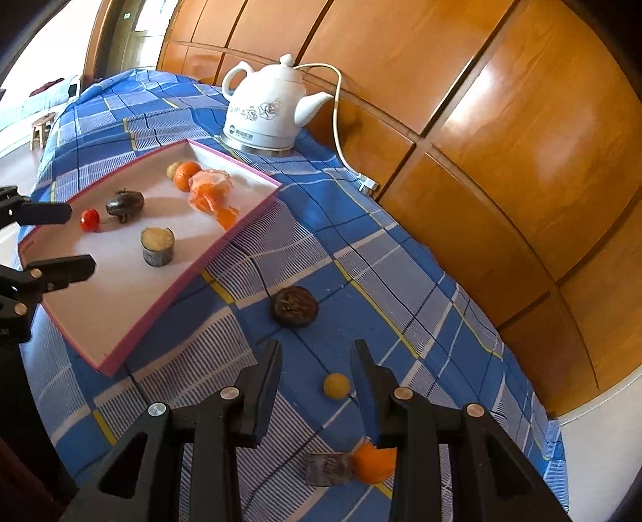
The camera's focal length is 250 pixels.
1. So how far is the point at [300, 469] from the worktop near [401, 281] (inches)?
11.2 in
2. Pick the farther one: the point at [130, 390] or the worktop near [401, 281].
the worktop near [401, 281]
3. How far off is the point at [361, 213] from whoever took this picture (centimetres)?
41.8 cm
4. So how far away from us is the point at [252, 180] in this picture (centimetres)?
31.9 cm
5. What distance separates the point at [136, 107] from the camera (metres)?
0.382 m
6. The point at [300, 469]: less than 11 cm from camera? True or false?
false
